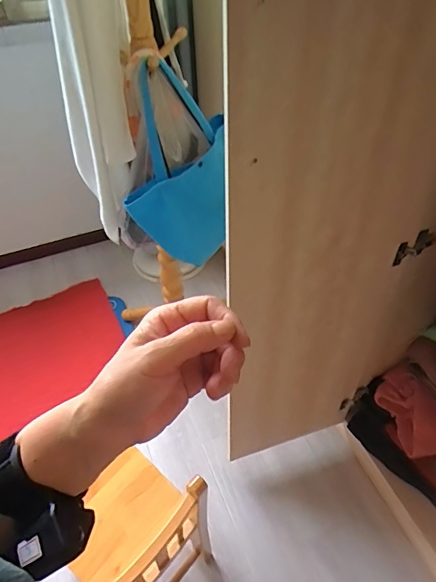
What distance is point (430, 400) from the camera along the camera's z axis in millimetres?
1143

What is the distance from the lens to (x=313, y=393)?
1174mm

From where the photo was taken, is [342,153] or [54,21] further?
[54,21]

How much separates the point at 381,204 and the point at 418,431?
712 millimetres

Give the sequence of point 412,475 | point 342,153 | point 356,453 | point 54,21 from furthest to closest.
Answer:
point 356,453 > point 412,475 > point 54,21 > point 342,153

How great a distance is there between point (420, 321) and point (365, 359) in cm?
16.6

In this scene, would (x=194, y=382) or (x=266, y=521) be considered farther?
(x=266, y=521)

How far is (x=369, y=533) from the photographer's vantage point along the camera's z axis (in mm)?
1205

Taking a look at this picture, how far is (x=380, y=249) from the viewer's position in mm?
824

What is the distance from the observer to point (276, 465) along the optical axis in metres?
1.331

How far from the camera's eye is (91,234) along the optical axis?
6.075ft

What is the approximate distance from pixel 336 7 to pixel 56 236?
5.217 ft

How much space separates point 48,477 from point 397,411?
3.578ft

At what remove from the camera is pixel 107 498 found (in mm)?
1025

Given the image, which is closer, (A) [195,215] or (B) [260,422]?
(A) [195,215]

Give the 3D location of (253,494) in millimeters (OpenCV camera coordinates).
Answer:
(108, 613, 1300)

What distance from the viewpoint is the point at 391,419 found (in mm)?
1196

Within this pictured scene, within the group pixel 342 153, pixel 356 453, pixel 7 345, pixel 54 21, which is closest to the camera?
pixel 342 153

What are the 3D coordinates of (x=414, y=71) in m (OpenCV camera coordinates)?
(0.260, -0.291, 0.573)

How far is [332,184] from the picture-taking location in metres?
0.660

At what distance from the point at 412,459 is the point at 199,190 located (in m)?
0.890

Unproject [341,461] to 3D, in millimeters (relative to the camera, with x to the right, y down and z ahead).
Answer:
(373, 515, 1304)

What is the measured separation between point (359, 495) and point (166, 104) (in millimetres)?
1172
